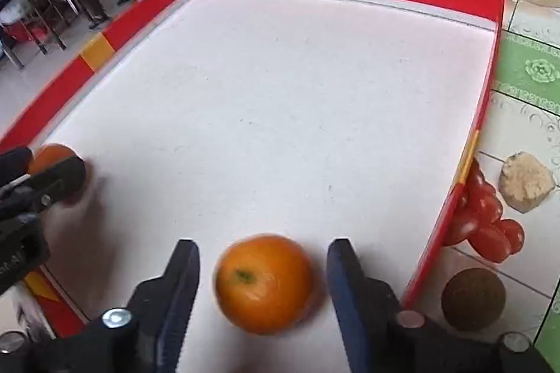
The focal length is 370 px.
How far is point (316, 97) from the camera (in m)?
0.190
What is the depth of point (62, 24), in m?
2.825
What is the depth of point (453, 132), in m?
0.154
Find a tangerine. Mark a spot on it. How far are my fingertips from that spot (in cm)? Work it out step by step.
Where the fingertips would meet: pixel (263, 259), depth ≈ 12.9 cm
Tangerine: pixel (263, 275), depth ≈ 11.1 cm
Forward = object depth - fingertip depth = 11.1 - 12.9 = -1.8 cm
Right of the fingertips ≈ 0.0 cm
Down from the fingertips ≈ 0.0 cm
Total distance = √(forward² + right² + down²) = √((-1.8)² + 0.0² + 0.0²) = 1.8 cm
